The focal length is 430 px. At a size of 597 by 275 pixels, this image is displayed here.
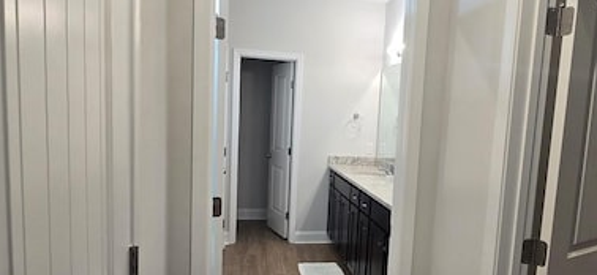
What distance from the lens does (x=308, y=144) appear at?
15.7 ft

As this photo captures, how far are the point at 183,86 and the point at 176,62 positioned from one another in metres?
0.09

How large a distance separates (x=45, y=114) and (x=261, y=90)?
194 inches

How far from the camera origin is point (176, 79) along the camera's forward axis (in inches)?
66.2

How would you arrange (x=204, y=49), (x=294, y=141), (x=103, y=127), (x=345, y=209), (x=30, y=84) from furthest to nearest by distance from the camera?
(x=294, y=141) → (x=345, y=209) → (x=204, y=49) → (x=103, y=127) → (x=30, y=84)

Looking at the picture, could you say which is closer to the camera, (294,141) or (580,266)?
(580,266)

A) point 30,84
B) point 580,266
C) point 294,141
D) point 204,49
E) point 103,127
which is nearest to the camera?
point 30,84

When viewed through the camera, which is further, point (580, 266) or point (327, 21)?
point (327, 21)

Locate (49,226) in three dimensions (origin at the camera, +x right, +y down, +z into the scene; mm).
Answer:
(-406, 150, 760)

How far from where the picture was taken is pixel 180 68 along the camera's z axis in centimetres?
168

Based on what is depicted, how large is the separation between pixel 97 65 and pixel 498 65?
114 centimetres

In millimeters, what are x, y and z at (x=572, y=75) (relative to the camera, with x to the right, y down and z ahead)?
(798, -183, 1192)

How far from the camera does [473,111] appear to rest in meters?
1.54

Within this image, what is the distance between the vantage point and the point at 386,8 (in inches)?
187

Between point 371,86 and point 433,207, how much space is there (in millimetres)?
3156

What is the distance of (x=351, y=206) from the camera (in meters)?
3.68

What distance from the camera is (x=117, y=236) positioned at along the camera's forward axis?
108cm

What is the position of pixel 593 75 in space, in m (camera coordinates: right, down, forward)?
(0.91, -0.19, 1.25)

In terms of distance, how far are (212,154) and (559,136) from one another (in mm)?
1224

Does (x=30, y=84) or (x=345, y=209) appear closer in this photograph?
(x=30, y=84)

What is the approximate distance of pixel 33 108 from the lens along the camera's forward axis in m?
0.70

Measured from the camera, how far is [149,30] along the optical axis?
4.57 feet

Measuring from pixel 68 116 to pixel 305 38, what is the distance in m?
4.05
